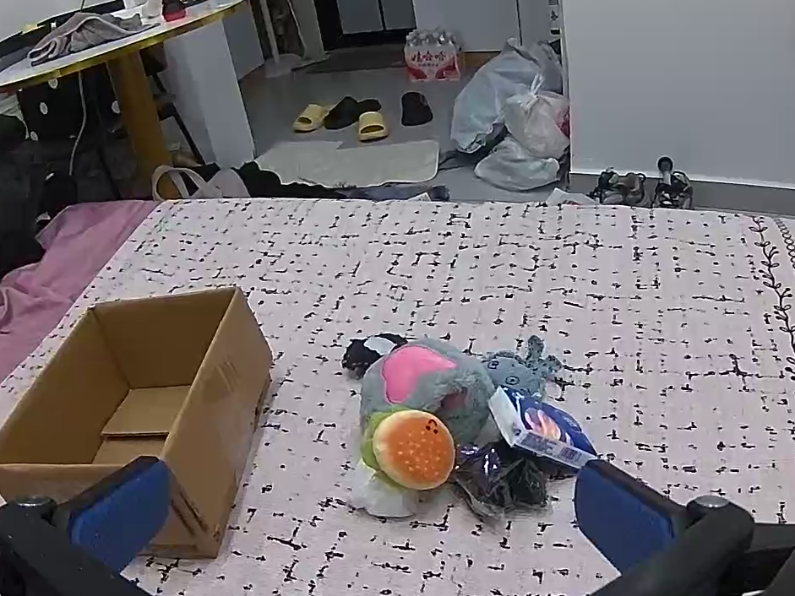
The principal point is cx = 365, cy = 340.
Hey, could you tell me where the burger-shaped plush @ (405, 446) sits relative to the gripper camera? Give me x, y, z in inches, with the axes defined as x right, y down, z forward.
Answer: (0.8, 3.2, 15.0)
